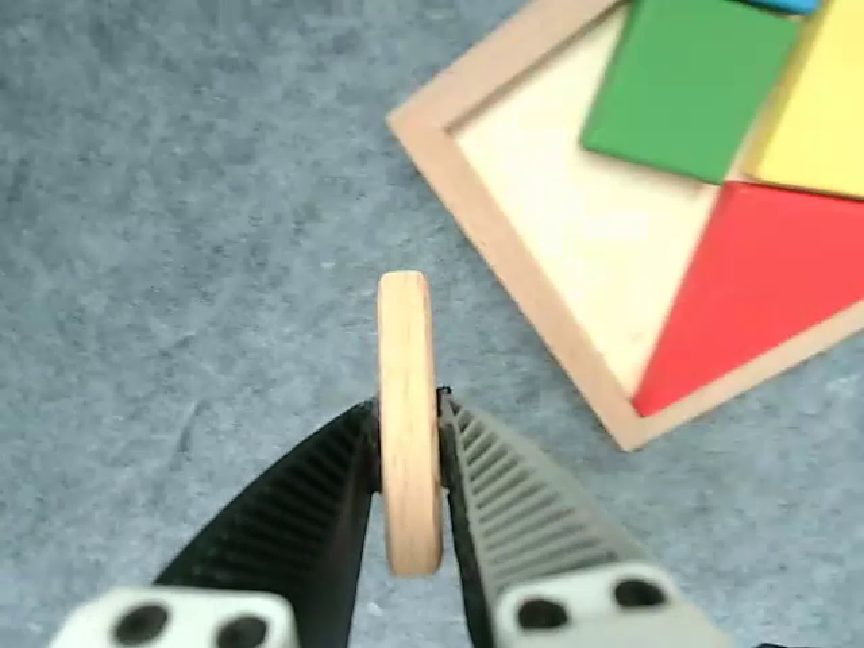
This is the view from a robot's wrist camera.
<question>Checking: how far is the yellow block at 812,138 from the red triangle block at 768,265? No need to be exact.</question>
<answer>~31 millimetres</answer>
